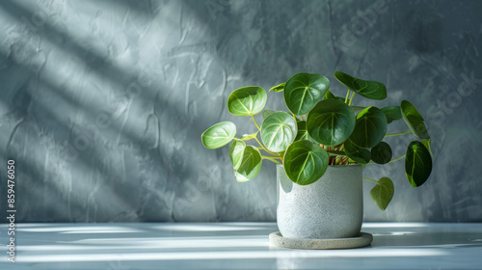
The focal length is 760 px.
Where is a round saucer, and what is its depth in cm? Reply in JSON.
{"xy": [321, 242], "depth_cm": 108.0}
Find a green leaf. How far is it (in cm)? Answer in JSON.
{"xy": [362, 86], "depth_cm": 108.0}
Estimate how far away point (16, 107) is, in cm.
142.0
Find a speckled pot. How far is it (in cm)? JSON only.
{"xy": [321, 204], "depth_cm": 108.2}
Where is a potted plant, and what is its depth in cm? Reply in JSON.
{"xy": [321, 150], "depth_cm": 104.5}
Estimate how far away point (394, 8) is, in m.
1.40
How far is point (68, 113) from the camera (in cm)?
141.9
